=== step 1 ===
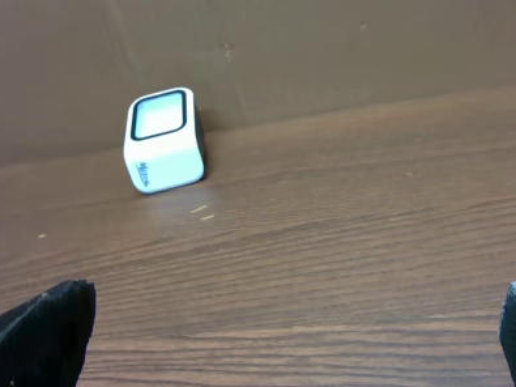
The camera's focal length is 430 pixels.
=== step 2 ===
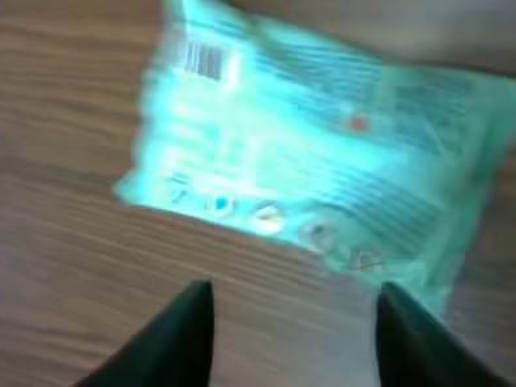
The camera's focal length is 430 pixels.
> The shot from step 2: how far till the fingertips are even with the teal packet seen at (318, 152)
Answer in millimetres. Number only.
69
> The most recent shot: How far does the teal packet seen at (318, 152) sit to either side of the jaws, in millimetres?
right by 8
